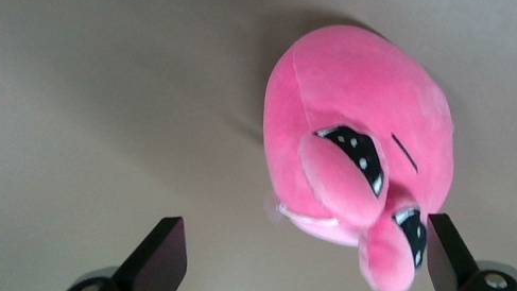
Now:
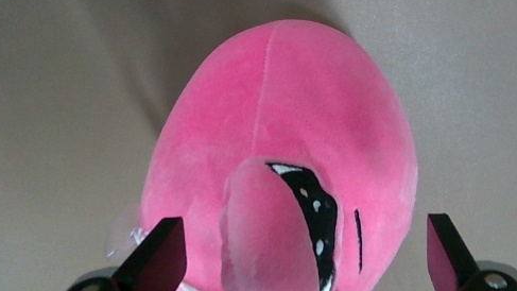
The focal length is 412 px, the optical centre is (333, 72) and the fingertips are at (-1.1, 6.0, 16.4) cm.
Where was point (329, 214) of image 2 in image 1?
[366, 145]
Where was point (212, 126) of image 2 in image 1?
[285, 127]
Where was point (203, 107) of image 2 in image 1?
[276, 119]
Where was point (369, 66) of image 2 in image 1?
[364, 40]
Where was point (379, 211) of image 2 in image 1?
[409, 128]
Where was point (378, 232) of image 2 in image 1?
[416, 140]
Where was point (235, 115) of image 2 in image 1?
[293, 115]
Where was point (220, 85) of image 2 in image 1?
[279, 102]
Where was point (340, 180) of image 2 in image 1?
[370, 121]
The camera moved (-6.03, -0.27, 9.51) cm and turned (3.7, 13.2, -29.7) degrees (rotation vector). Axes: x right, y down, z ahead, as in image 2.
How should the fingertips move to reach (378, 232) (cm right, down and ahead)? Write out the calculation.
Same point in image 1: (416, 140)
Lens distortion: small
Corrected for the turn = (416, 140) rotated by (-3.7, -13.2, 29.7) degrees = (273, 174)
Disparity in x = 273 - 378 = -105 px
Pixels from centre = 273 - 333 = -60 px
Depth = (focal length * move right - pixels from centre * move ahead) / disparity = (412 * (-6.03) - (-60) * 9.51) / (-105) = (-2484.36 - (-570.6)) / (-105) = -1913.76 / (-105) = 18.2 cm
Right of the camera = (x - centre x) * depth / focal length = (378 - 333) * 18.2 / 412 = 2.0 cm
Down from the camera = (y - centre y) * depth / focal length = (232 - 72) * 18.2 / 412 = 7.1 cm
Offset = (right, down, depth) - fingertips = (2.0, 7.1, 18.2) - (-1.1, 6.0, 16.4) = (3.1, 1.1, 1.8) cm
Would the fingertips close on that exact spot? no
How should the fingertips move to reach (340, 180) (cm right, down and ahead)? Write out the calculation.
Same point in image 1: (370, 121)
Lens distortion: small
Corrected for the turn = (370, 121) rotated by (-3.7, -13.2, 29.7) degrees = (242, 136)
Disparity in x = 242 - 340 = -98 px
Pixels from centre = 242 - 333 = -91 px
Depth = (focal length * move right - pixels from centre * move ahead) / disparity = (412 * (-6.03) - (-91) * 9.51) / (-98) = (-2484.36 - (-865.41)) / (-98) = -1618.95 / (-98) = 16.5 cm
Right of the camera = (x - centre x) * depth / focal length = (340 - 333) * 16.5 / 412 = 0.3 cm
Down from the camera = (y - centre y) * depth / focal length = (180 - 72) * 16.5 / 412 = 4.3 cm
Offset = (right, down, depth) - fingertips = (0.3, 4.3, 16.5) - (-1.1, 6.0, 16.4) = (1.4, -1.7, 0.1) cm
Would the fingertips close on that exact spot? maybe
